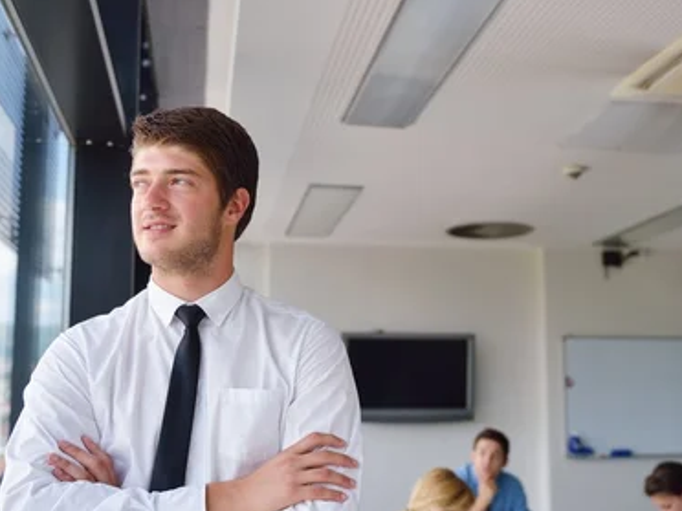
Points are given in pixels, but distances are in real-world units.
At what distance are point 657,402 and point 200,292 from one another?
21.1 feet

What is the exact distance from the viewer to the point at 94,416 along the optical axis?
155 centimetres

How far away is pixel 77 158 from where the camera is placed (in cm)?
276

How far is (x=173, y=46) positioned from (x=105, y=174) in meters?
0.95

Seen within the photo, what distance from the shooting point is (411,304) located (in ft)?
24.2

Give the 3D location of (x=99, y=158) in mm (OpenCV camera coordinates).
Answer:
(-687, -276, 2740)

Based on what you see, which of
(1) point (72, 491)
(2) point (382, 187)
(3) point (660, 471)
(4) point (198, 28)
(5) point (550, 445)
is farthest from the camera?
(5) point (550, 445)

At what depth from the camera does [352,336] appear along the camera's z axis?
7.13 metres

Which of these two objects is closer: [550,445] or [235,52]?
[235,52]

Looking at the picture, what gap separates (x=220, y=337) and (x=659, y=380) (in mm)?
6458

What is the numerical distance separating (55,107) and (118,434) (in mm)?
1240

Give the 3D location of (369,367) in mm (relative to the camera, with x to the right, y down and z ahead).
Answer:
(218, 856, 7116)

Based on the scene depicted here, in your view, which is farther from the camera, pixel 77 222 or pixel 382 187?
pixel 382 187

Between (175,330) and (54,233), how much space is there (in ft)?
4.36

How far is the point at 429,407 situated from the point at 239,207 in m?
5.70

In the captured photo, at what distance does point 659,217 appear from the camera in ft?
20.5

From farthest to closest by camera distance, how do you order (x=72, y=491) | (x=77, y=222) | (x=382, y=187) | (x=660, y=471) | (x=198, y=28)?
1. (x=382, y=187)
2. (x=660, y=471)
3. (x=198, y=28)
4. (x=77, y=222)
5. (x=72, y=491)

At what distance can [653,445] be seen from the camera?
7246mm

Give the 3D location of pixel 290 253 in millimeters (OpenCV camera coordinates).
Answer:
(-390, -13, 7351)

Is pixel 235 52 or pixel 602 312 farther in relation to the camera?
pixel 602 312

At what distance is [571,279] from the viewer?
24.5 ft

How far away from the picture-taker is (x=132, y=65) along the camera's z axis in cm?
266

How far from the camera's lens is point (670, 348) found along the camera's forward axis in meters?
7.44
